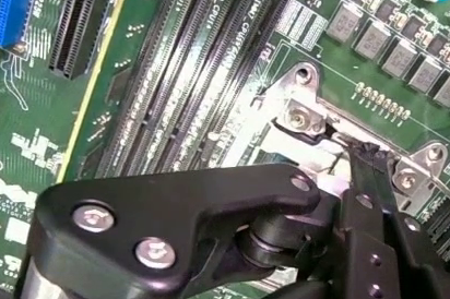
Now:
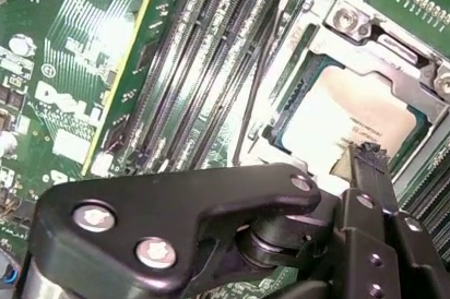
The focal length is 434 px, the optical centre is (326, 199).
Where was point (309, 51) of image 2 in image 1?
[261, 150]
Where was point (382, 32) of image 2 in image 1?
[336, 131]
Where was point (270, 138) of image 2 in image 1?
hidden
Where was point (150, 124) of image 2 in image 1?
hidden
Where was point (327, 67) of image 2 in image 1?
hidden
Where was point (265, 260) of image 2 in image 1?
on the gripper
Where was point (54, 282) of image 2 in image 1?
on the gripper
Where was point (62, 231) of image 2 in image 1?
on the gripper
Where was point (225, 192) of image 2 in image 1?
on the gripper
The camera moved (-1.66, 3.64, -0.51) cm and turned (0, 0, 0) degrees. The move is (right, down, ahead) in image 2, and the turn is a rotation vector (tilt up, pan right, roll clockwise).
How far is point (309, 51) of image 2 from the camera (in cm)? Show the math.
Match in image 1: (261, 150)
Lens distortion: small
With the camera's turn undone = (261, 150) rotated by (0, 0, 0) degrees = (261, 150)
Shift in y = 150 - 51 = 99 px
Pixels from centre = 150 - 199 = -49 px
Depth = (focal length × move down - pixels from centre × move ahead) / shift = (434 × 3.64 - (-49) × (-0.51)) / 99 = (1579.76 - 24.99) / 99 = 1554.77 / 99 = 15.7 cm
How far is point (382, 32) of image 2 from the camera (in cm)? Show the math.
Match in image 1: (336, 131)
Lens distortion: small
With the camera's turn undone = (336, 131) rotated by (0, 0, 0) degrees = (336, 131)
Shift in y = 131 - 32 = 99 px
Pixels from centre = 131 - 199 = -68 px
Depth = (focal length × move down - pixels from centre × move ahead) / shift = (434 × 3.64 - (-68) × (-0.51)) / 99 = (1579.76 - 34.68) / 99 = 1545.08 / 99 = 15.6 cm
